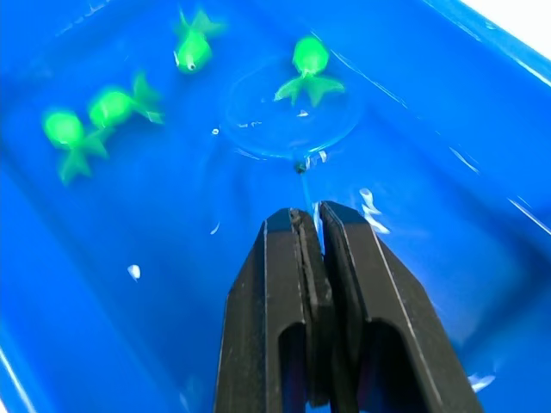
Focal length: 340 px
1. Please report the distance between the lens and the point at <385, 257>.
about 6.7cm
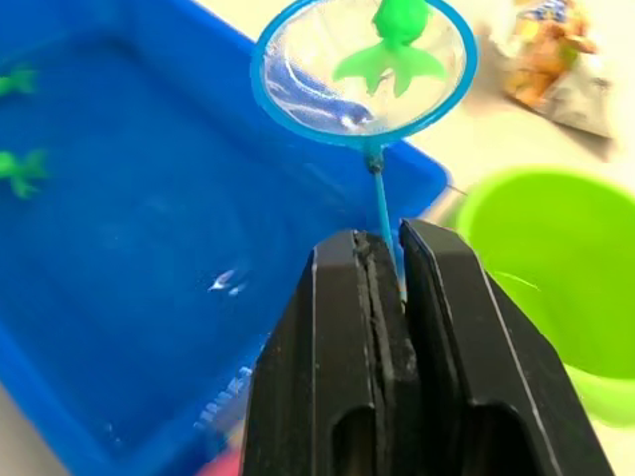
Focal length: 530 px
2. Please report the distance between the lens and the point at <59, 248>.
about 27.5cm
